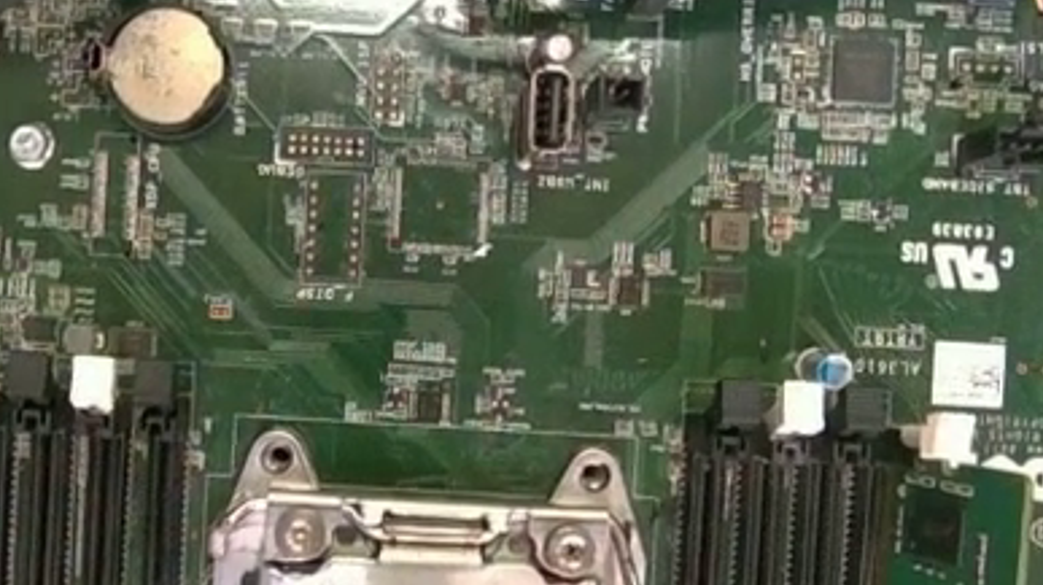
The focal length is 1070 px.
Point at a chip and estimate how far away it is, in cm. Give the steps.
Position in the image: (863, 60)
Edge pixels: (863, 36), (863, 103)
Apparent size = 103 - 36 = 67 px
Physical size: about 1.2 cm
Depth = focal length * physical size / apparent size = 1070 * 1.2 / 67 = 19.2 cm
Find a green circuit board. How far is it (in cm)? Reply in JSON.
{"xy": [365, 268], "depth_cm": 18.8}
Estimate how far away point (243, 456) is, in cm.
18.9
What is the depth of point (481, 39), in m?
0.188
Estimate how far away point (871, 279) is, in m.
0.189
